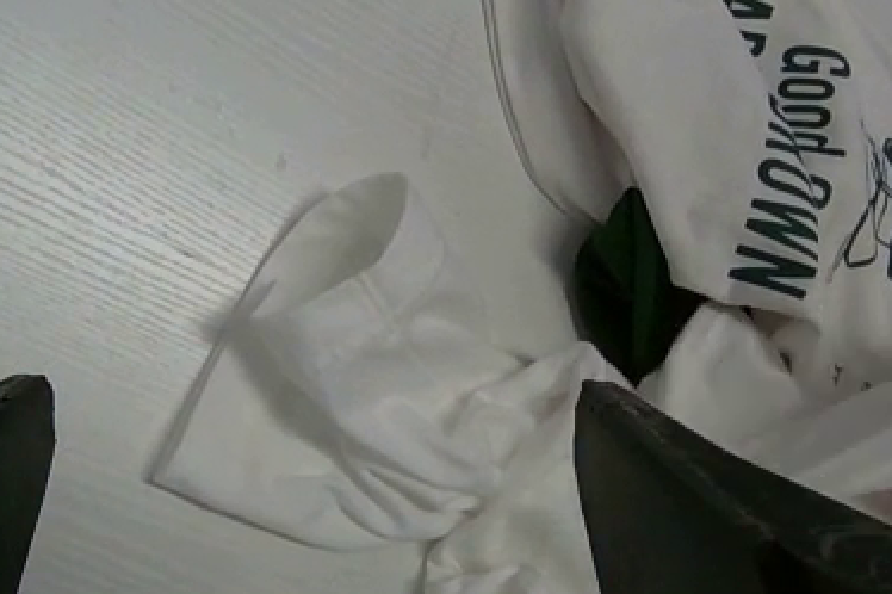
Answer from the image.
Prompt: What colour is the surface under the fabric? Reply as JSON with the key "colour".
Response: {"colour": "light grey"}

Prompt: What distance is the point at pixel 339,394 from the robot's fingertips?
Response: Around 0.173 metres.

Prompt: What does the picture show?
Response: Two dark gripper jaws are over crumpled white fabric with some dark printed lettering, lying on a pale wood-grained surface with something dark green among the folds.

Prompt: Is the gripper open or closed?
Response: The gripper is open.

